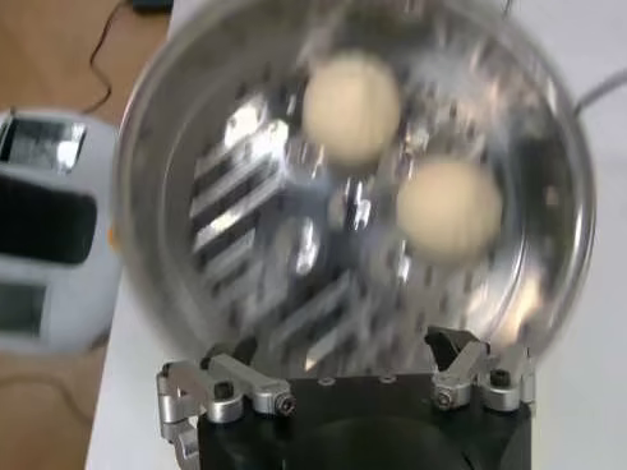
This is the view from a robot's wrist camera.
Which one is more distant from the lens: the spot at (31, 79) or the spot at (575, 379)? the spot at (31, 79)
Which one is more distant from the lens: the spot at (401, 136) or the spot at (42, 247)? the spot at (42, 247)
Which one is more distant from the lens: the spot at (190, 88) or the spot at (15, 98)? the spot at (15, 98)
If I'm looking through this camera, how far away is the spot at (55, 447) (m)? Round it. 1.10 m
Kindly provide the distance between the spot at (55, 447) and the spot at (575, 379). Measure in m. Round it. 1.24 m
